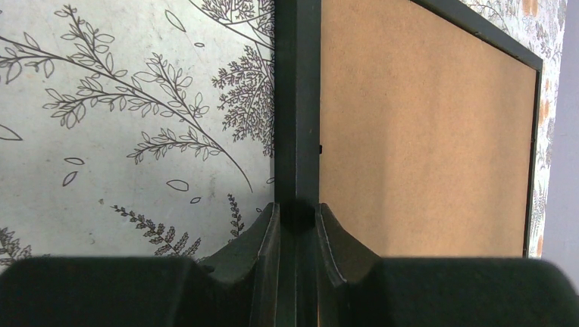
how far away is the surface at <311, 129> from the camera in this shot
150 millimeters.
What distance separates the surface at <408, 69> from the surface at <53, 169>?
195 millimeters.
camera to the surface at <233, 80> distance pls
136 millimeters.
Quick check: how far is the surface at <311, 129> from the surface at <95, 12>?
90 millimeters.
